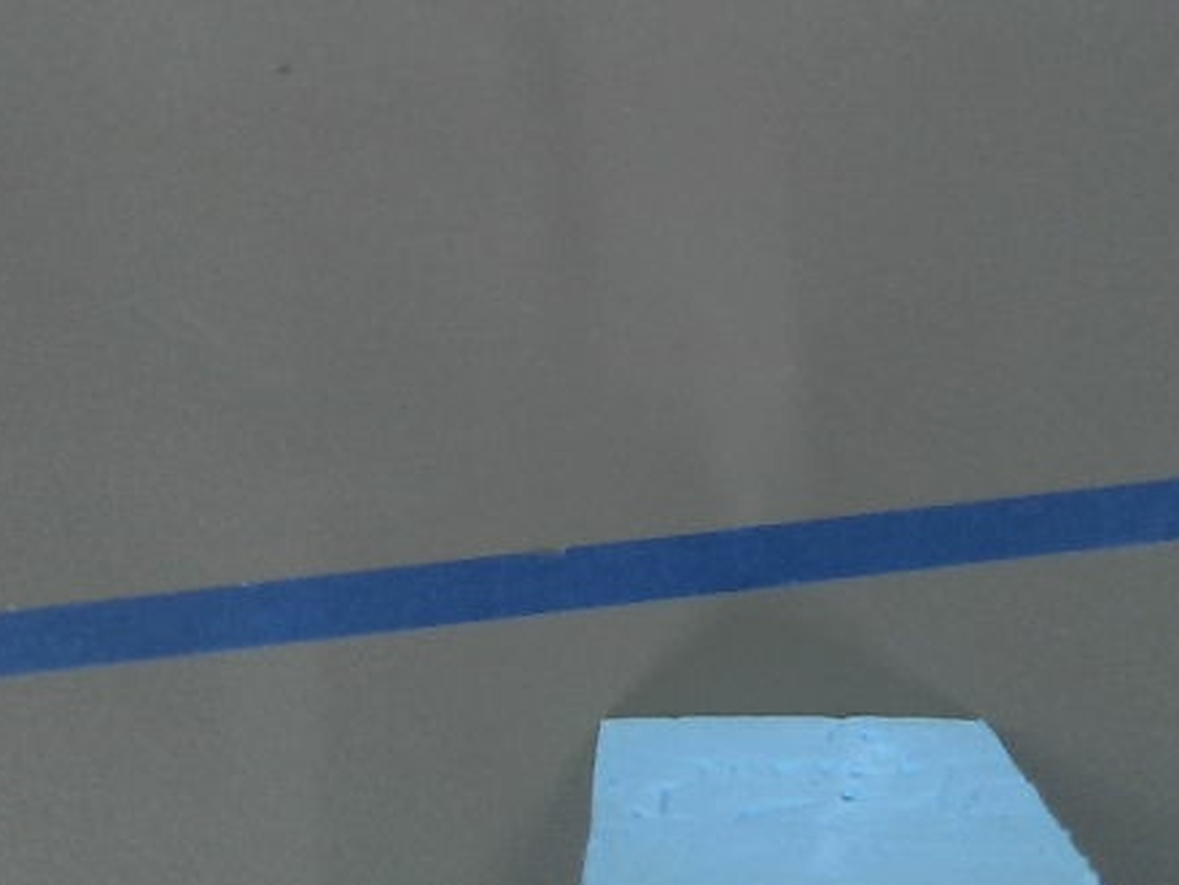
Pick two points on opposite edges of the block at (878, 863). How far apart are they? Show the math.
Actual span ≈ 6.0 cm
Opposite edges: (585, 863), (1088, 863)
Span in the image = 1088 - 585 = 503 px
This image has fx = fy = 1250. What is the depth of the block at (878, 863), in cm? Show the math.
Distance = focal length * actual span / span in the image = 1250 * 6.0 / 503 = 14.9 cm
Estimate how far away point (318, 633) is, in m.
0.193
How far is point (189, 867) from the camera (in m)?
0.194
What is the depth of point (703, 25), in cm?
19.1
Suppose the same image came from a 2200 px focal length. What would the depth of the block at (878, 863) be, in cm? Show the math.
Distance = focal length * actual span / span in the image = 2200 * 6.0 / 503 = 26.2 cm
